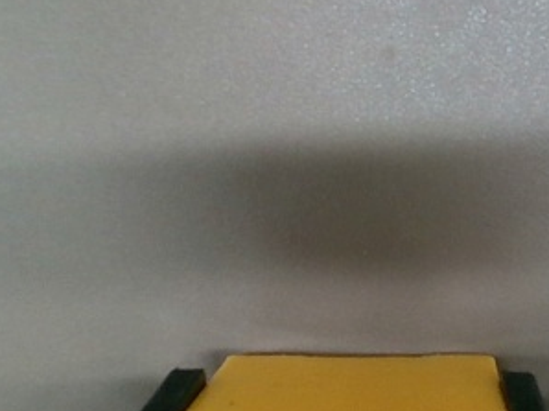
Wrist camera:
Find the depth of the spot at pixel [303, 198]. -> That's 0.165 m.
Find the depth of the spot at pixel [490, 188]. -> That's 0.155 m.
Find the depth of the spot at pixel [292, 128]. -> That's 0.163 m.
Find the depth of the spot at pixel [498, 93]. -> That's 0.152 m.
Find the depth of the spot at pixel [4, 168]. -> That's 0.180 m.
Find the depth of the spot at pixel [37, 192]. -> That's 0.179 m.
